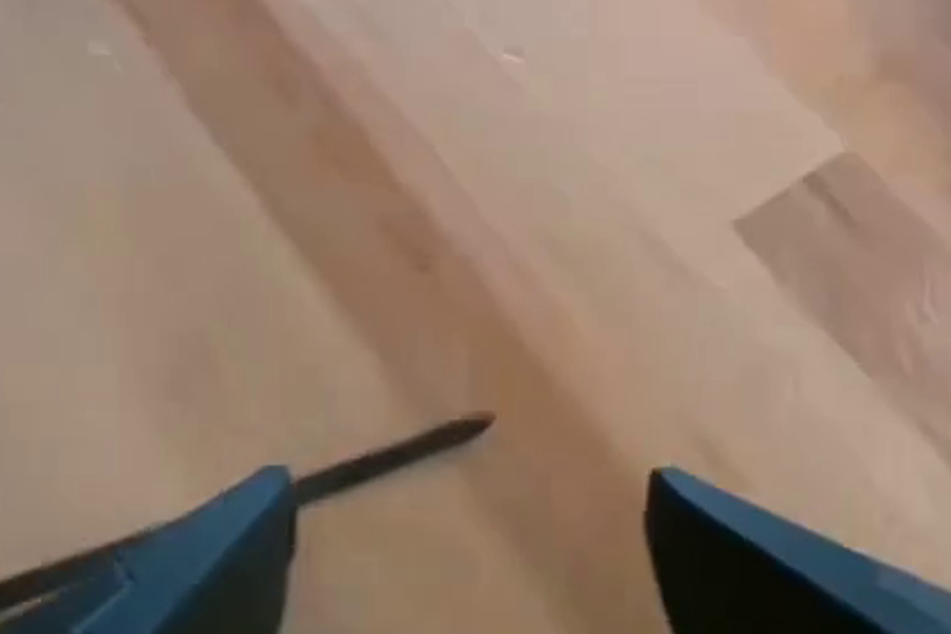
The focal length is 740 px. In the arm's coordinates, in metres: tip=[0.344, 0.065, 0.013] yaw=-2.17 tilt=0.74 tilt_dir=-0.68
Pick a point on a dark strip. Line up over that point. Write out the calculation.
Dark strip: at (347, 475)
Where the gripper would land: (450, 535)
Offset right in the image: about -0.020 m
Offset up in the image: about 0.011 m
Image right, in the arm's axes = (cos(yaw), sin(yaw)) = (cos(-2.17), sin(-2.17)) = (-0.564, -0.826)
Image up, in the arm's axes = (-sin(yaw), cos(yaw)) = (0.826, -0.564)
Move = offset right * image right + offset up * image up = -0.020 * (-0.564, -0.826) + 0.011 * (0.826, -0.564) = (0.020, 0.010) m
Target = tip + move = (0.344, 0.065) + (0.020, 0.010) = (0.364, 0.075) m
Distance to move = sqrt(0.020^2 + 0.010^2) = 0.022 m
Lined up to begin with (within 0.02 m)? 0.022 >= 0.02, so no
